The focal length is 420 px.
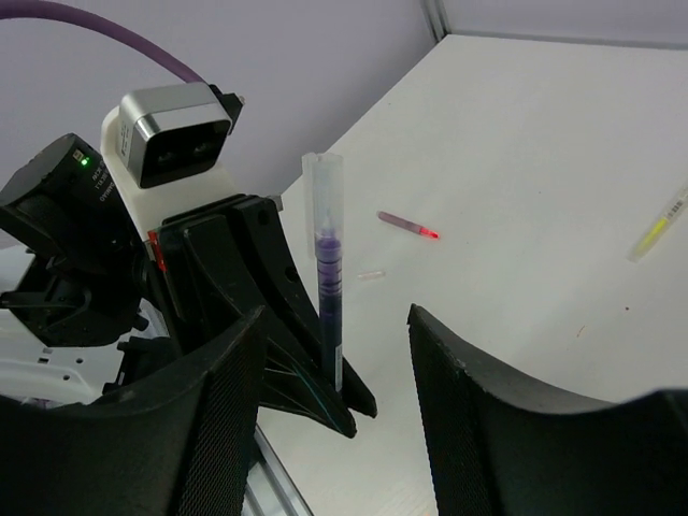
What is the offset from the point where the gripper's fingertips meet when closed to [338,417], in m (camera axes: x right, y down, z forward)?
(0.000, 0.051, 0.040)

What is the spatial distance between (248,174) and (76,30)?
317 mm

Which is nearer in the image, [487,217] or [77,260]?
[77,260]

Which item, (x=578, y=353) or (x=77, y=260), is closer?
(x=77, y=260)

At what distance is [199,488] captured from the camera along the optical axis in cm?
8.0

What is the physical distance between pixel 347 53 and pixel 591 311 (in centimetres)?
60.7

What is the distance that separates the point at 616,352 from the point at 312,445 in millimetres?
310

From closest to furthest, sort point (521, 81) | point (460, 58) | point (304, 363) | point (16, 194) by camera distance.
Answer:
point (304, 363) → point (16, 194) → point (521, 81) → point (460, 58)

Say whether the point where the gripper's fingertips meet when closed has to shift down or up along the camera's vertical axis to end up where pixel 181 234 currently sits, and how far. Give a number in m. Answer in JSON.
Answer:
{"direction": "up", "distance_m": 0.032}

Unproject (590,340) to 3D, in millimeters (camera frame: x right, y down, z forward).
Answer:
(229, 75, 384)

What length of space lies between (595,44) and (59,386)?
809mm

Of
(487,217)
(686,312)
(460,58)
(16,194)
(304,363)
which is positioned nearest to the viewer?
(304,363)

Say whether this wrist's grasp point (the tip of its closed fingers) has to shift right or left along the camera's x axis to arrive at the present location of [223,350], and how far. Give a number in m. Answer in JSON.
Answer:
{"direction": "left", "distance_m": 0.027}

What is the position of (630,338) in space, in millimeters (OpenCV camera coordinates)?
(256, 70, 370)

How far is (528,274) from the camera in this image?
44.9 centimetres

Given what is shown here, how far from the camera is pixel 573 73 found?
1.949 ft

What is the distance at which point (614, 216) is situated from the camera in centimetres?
44.2

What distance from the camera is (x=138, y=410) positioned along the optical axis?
0.063 meters

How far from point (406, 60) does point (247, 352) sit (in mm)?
858

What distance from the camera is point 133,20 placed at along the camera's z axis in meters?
0.563

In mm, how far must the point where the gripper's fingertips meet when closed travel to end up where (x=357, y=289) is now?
396

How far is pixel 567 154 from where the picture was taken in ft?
1.697

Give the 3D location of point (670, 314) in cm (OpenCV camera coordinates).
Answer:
(28.9, 4.9, 36.6)

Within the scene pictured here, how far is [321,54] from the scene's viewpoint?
73.6 centimetres

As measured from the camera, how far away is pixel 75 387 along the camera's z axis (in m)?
0.395

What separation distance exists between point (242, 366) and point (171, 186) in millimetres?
127

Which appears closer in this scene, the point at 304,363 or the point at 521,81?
the point at 304,363
